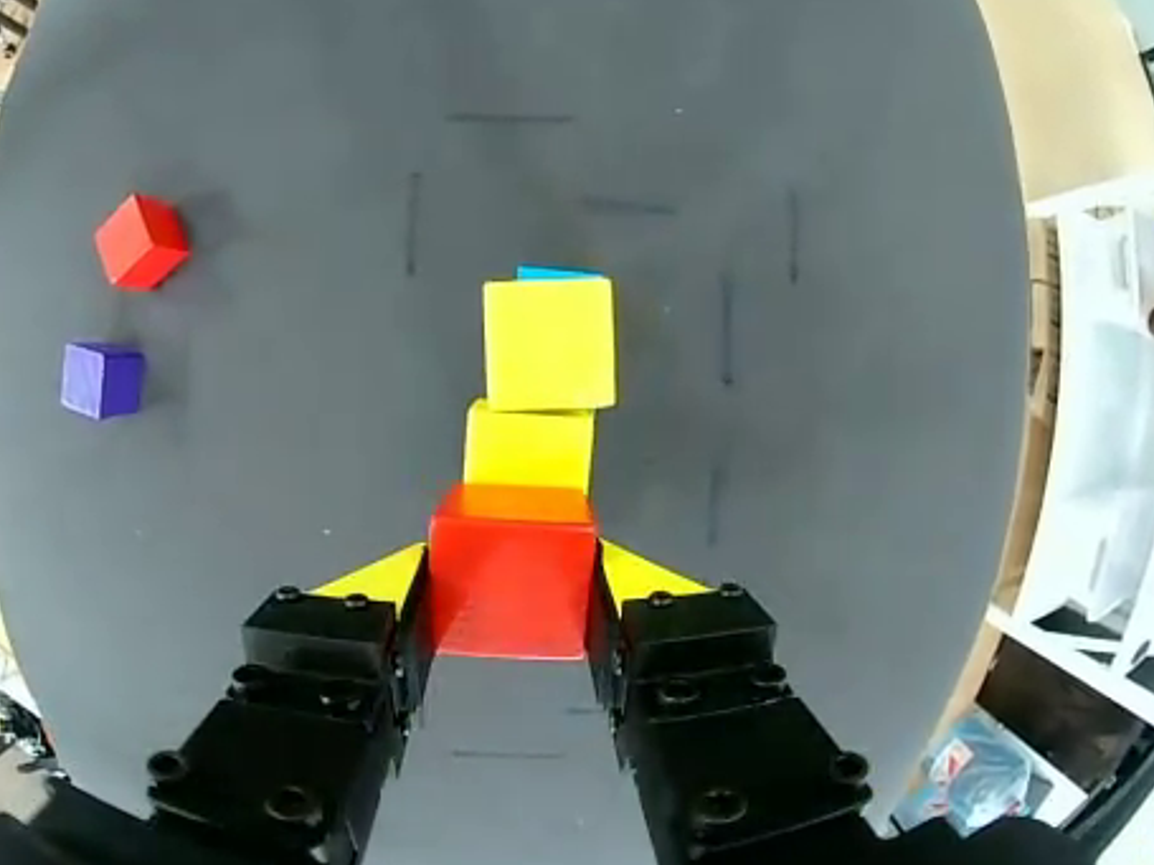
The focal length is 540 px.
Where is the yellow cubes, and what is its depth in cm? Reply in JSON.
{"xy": [549, 343], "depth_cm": 12.3}
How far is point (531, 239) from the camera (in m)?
0.211
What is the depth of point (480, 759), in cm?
21.7
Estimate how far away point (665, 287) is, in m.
0.211
